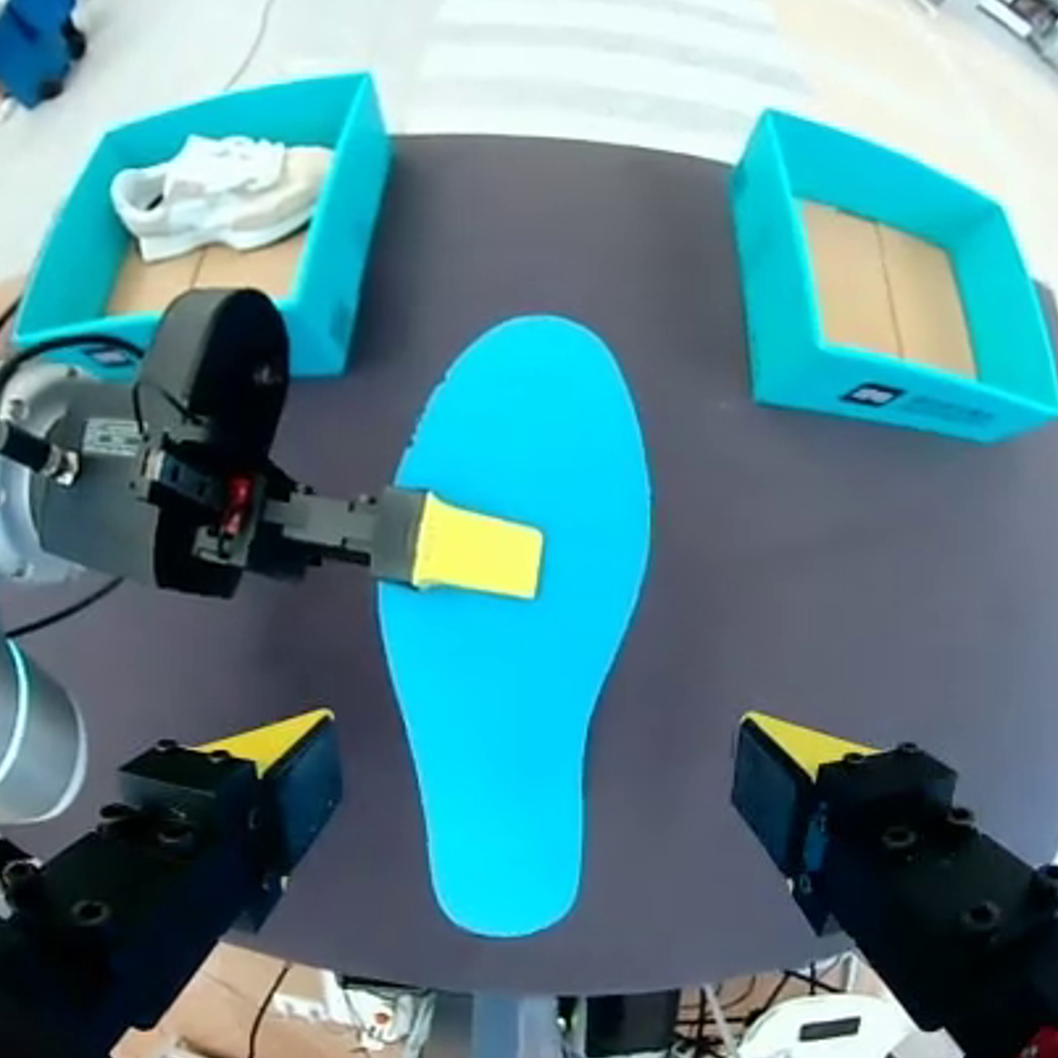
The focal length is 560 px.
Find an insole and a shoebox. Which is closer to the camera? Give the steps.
Insole: at (530, 438), depth: about 18.5 cm
Shoebox: at (890, 301), depth: about 54.9 cm
Depths: 18.5 < 54.9
Closer to the camera: insole
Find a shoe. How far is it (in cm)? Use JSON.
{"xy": [235, 190], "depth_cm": 43.7}
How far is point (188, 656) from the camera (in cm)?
46.8
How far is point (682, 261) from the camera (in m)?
0.54
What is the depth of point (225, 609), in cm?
47.5
